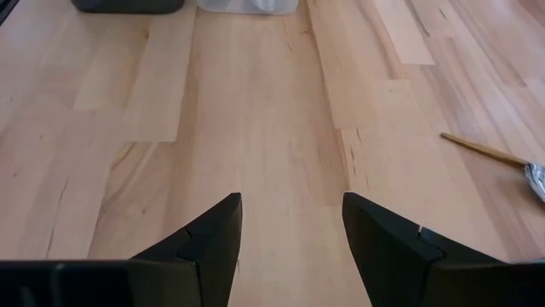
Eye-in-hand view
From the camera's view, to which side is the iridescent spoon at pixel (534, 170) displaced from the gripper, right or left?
right
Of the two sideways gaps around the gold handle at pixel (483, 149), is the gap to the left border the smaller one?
no
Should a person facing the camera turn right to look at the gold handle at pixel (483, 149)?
no
